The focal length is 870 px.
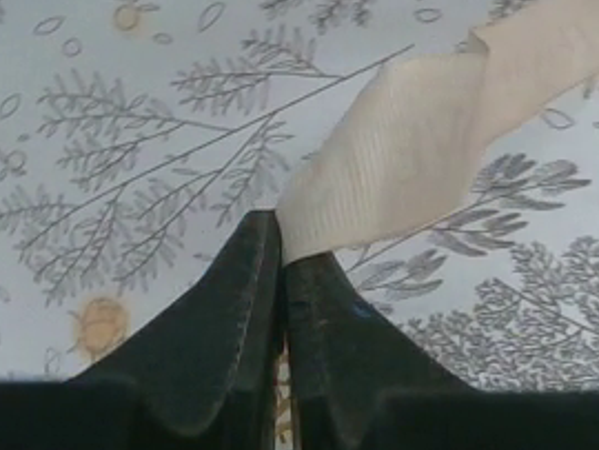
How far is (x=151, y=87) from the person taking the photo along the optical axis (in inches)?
11.18

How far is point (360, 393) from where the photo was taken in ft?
0.254

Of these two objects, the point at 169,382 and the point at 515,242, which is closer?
the point at 169,382

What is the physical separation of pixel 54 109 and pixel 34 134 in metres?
0.012

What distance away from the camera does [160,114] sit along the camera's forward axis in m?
0.285

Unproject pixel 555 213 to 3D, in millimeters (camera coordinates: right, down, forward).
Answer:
(76, -4, 262)

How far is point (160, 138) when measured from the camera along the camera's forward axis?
28.7 cm

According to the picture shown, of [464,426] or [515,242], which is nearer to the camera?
[464,426]

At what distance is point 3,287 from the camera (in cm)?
31.2

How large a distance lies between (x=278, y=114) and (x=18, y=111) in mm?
93

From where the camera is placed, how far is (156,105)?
0.285 metres

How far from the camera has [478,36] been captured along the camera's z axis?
0.251 metres

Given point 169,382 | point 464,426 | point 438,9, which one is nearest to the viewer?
point 464,426

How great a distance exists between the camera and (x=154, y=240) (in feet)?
0.966

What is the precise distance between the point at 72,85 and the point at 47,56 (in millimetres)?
13

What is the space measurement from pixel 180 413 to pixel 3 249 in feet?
0.844

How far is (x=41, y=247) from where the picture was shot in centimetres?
30.5

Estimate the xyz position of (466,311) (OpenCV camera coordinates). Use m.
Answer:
(0.052, 0.026, 0.274)

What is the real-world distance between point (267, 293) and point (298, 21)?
172mm

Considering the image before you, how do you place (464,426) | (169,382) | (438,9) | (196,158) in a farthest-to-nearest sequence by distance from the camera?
(196,158)
(438,9)
(169,382)
(464,426)

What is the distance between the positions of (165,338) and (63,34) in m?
0.220

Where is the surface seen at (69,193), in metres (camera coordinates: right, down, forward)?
(-0.079, -0.011, 0.299)

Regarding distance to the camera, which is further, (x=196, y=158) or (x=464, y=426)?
(x=196, y=158)
